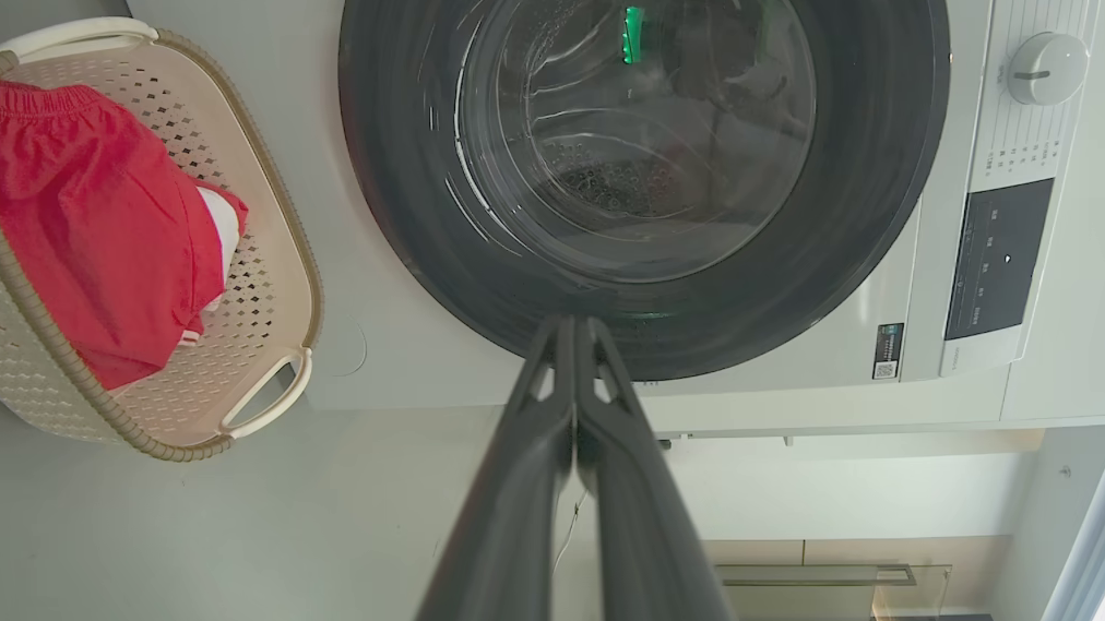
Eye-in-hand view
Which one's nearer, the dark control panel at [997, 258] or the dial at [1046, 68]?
dial
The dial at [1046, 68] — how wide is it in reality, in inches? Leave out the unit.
2.0
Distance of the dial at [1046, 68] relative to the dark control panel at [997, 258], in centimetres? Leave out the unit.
15.5
